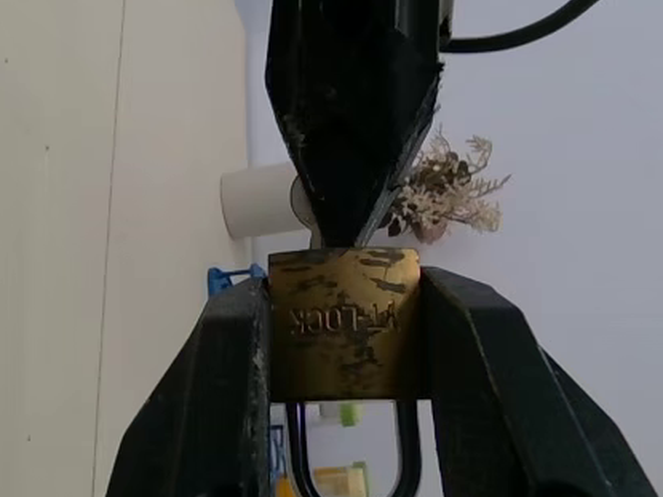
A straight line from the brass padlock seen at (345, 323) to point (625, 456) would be 41 millimetres long.
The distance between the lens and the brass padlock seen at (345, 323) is 95 millimetres.
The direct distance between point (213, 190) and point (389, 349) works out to 520 millimetres.
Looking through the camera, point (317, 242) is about 113 millimetres away.
